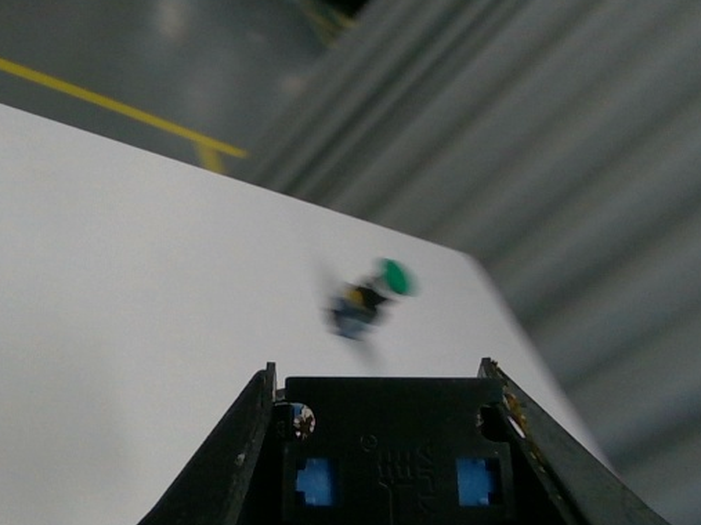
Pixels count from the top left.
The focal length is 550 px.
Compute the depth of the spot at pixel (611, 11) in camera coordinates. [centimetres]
approximately 97.2 centimetres
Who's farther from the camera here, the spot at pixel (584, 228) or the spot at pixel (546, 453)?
the spot at pixel (584, 228)
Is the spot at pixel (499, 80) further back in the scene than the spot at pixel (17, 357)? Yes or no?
yes
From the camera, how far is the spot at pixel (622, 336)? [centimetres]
approximately 92.2 centimetres
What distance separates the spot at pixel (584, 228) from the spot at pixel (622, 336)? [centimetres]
approximately 19.1 centimetres
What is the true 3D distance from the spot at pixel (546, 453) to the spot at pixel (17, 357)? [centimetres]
approximately 31.8 centimetres
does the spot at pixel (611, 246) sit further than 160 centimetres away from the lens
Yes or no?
no
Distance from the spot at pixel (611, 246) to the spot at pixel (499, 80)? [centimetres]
approximately 36.9 centimetres
